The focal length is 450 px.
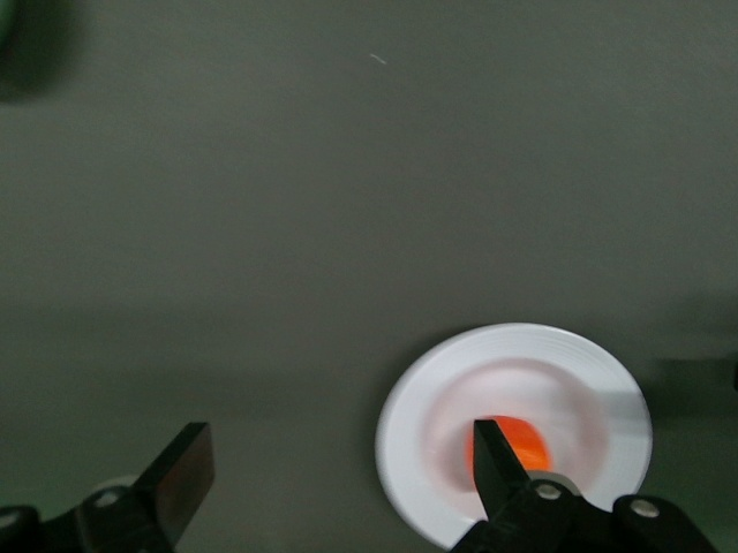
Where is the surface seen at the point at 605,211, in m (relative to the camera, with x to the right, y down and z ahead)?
(0.187, -0.056, 0.356)

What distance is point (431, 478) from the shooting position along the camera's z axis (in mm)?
389

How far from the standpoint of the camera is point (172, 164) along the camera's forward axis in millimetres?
361

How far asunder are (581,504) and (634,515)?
0.041 feet

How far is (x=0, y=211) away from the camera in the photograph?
376mm

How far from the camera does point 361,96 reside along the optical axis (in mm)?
345

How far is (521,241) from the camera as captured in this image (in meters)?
0.364

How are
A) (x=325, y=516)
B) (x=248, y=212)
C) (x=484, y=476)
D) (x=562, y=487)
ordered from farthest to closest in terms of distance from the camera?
(x=325, y=516) → (x=248, y=212) → (x=484, y=476) → (x=562, y=487)

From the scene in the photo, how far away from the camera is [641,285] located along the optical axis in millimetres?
367

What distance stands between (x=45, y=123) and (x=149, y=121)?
0.281 feet

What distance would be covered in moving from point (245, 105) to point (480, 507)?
1.302ft

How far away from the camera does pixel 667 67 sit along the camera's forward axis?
332mm

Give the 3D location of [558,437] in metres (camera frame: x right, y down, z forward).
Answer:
(0.165, 0.139, 0.395)

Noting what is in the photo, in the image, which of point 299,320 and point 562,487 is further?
point 299,320

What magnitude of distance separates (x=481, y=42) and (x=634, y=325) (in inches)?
10.30

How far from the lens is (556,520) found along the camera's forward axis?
0.312ft

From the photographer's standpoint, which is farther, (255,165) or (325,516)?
(325,516)
